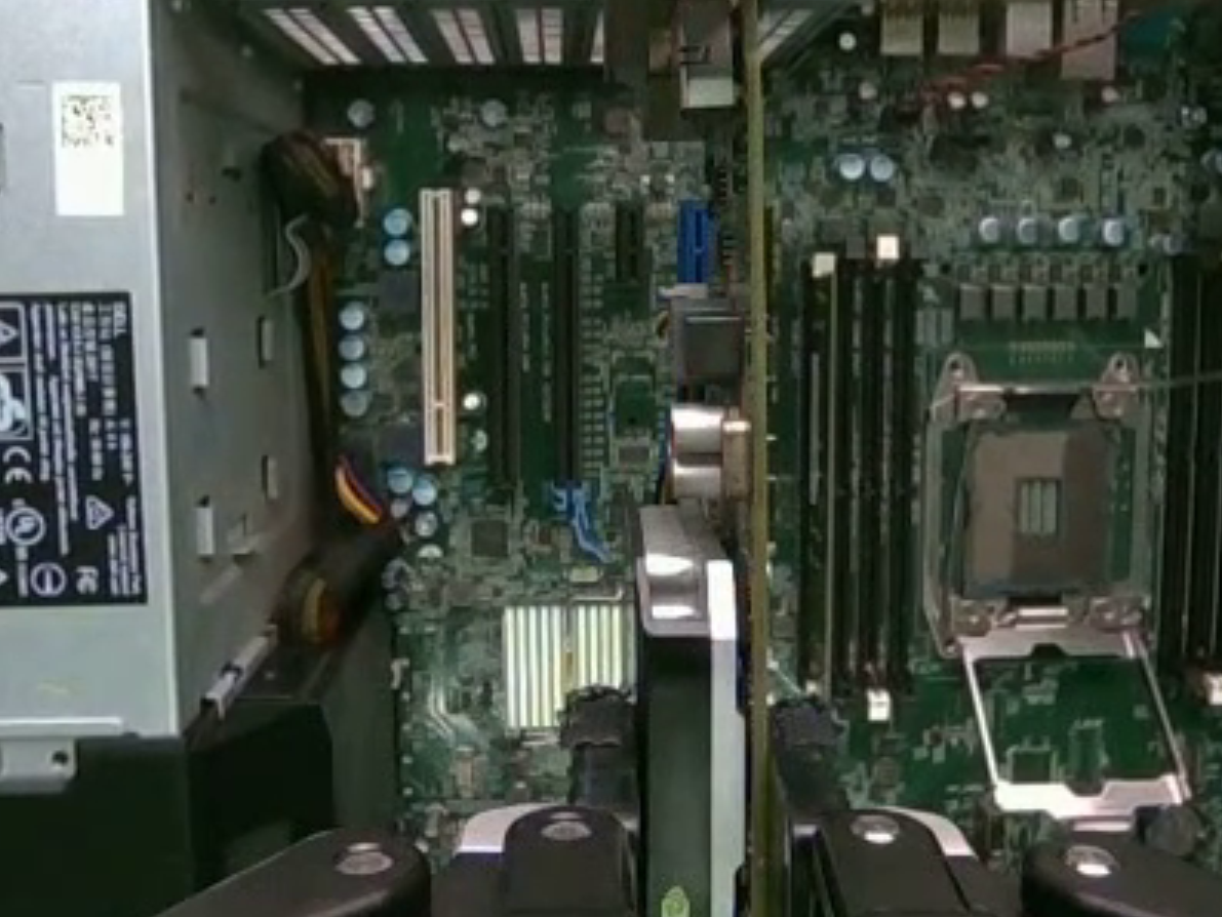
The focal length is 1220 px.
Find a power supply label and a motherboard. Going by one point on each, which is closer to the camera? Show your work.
Power supply label: pixel (7, 389), depth: about 24.2 cm
Motherboard: pixel (1020, 256), depth: about 39.8 cm
Comparison: 24.2 < 39.8
Answer: power supply label
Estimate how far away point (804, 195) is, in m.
0.39
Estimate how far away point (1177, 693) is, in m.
0.41
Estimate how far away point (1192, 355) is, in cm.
40.3
